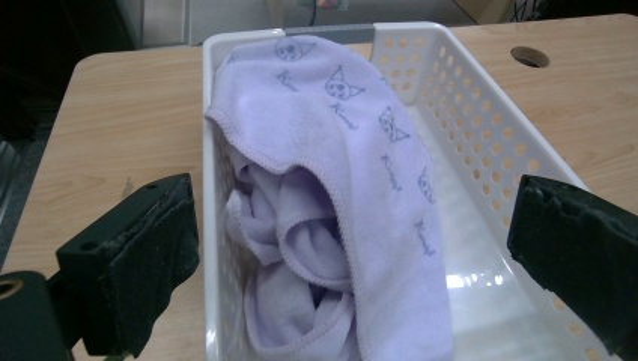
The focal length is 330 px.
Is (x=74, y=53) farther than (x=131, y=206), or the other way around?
(x=74, y=53)

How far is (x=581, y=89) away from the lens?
0.389m

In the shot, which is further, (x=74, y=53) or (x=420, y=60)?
(x=74, y=53)

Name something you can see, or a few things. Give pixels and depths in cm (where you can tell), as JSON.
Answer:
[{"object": "basket", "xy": [483, 113], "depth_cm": 25.5}, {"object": "towel", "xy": [354, 172]}]

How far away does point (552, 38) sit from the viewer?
0.462 meters

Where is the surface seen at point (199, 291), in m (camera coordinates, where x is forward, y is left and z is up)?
(0.220, 0.081, -0.074)

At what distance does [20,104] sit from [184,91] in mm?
1194

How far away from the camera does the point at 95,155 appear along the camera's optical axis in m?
0.286

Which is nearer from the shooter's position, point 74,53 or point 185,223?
point 185,223

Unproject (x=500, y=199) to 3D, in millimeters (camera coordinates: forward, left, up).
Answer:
(247, -137, -14)

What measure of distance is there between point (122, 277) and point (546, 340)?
0.253 metres

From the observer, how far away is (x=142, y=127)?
0.311 m

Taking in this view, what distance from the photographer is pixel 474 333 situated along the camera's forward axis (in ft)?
0.693

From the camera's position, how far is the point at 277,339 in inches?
6.61

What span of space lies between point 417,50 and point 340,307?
0.252 meters

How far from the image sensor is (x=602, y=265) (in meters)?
0.066

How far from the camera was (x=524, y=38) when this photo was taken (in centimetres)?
45.7

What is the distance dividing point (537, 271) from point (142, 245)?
3.68 inches
